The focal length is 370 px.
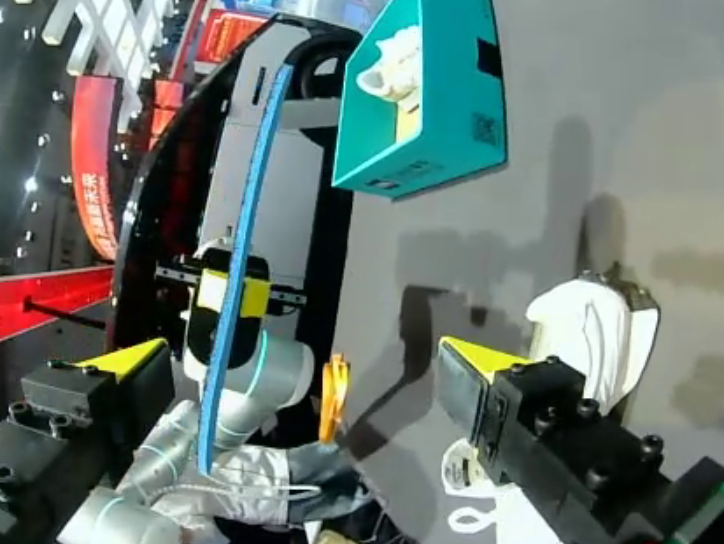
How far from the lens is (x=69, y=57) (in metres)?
4.49

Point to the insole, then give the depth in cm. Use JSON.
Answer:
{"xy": [395, 67], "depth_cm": 58.1}

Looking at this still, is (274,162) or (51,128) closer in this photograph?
(274,162)

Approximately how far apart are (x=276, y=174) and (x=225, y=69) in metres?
0.94

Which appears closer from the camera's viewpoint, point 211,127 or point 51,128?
point 211,127

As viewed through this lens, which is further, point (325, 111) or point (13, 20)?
point (13, 20)

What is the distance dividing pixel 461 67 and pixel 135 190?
2.50 meters

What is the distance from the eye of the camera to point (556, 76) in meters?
0.37

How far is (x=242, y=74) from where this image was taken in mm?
2405

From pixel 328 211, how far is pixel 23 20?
619.2 centimetres

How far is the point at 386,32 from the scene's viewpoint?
1.958 ft

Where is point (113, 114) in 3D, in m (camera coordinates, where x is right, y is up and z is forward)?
(-4.563, 2.807, 5.281)

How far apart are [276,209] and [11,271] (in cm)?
590.0

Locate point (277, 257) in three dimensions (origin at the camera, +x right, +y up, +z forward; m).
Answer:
(-0.595, 0.102, 2.594)

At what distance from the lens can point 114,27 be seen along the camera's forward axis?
16.676ft

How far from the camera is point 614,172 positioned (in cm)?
30.2

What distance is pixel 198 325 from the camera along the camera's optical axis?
309 mm

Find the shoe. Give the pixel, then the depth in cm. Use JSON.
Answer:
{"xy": [586, 325], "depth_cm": 23.5}

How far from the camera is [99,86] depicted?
503.4 cm
